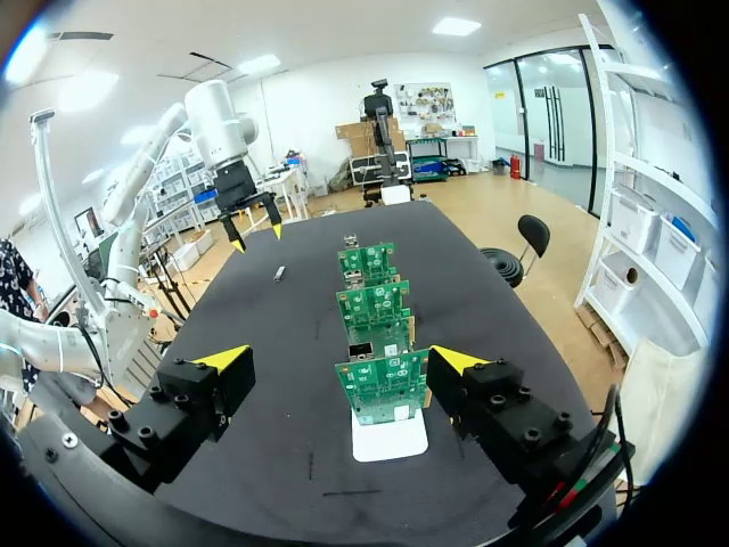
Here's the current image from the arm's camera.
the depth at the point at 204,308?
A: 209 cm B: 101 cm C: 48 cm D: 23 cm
C: 48 cm
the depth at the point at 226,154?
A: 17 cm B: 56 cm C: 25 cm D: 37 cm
D: 37 cm
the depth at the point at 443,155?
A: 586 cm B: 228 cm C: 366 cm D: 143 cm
C: 366 cm
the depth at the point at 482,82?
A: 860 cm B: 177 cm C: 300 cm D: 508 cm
C: 300 cm
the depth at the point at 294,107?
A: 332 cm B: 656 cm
A: 332 cm
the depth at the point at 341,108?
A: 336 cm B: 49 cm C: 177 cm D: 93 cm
A: 336 cm
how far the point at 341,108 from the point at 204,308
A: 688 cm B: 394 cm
B: 394 cm
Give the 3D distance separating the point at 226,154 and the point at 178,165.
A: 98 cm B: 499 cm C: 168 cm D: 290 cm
B: 499 cm
